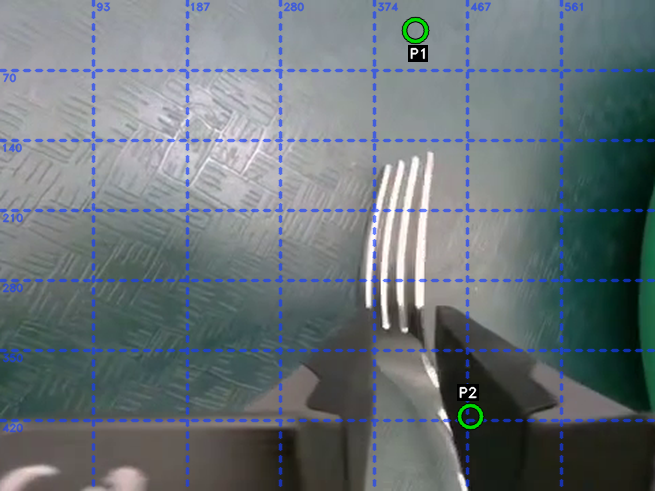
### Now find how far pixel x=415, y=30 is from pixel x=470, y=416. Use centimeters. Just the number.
11.1

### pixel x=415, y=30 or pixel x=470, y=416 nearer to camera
pixel x=470, y=416

